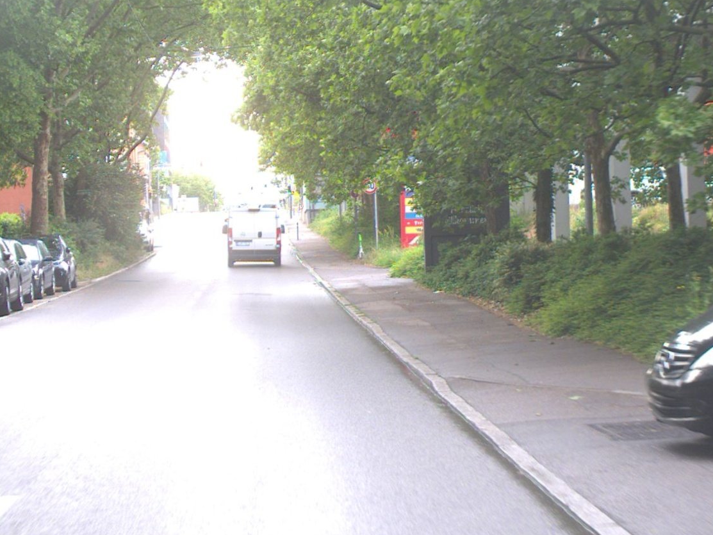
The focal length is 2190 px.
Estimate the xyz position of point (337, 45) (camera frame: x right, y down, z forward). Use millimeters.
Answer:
(-374, -4501, 44903)

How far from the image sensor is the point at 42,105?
60874mm

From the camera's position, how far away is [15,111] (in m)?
60.6

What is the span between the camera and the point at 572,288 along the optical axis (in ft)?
106

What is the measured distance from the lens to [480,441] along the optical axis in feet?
54.8

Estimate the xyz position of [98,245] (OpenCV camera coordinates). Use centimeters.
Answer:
(-831, -70, 7051)

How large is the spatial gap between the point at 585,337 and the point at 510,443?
11.9 metres

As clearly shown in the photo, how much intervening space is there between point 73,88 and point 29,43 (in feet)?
12.2

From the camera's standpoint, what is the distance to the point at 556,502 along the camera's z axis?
12.8m

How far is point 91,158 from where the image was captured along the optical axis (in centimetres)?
7424

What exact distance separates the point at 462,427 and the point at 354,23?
2216cm

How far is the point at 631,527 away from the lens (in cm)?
1171

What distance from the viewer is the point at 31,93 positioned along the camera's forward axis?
199ft

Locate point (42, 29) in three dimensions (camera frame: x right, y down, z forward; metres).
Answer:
(-8.95, -6.76, 62.41)

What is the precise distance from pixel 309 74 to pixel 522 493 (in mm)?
32266

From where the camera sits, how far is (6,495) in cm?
1300

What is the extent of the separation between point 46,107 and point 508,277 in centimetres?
2258
